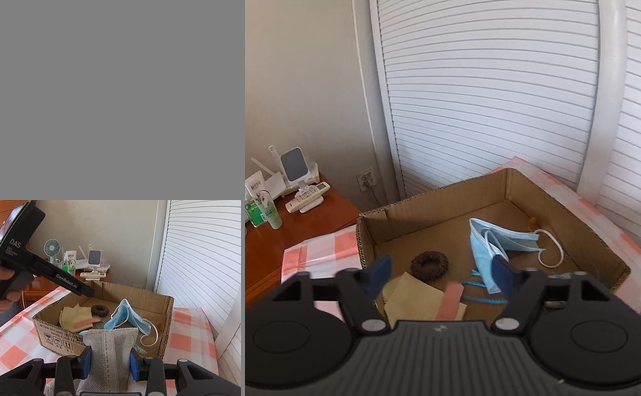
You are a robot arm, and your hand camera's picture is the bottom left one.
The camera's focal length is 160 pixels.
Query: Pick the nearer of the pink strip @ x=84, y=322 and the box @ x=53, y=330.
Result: the box
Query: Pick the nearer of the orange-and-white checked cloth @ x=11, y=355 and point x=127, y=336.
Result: point x=127, y=336
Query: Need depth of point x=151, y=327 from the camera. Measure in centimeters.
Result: roughly 37.2 centimeters
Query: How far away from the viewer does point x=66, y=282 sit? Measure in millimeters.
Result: roughly 198 millimeters
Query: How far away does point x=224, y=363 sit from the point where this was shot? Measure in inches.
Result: roughly 12.3 inches
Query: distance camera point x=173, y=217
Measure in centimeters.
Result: roughly 77.2 centimeters
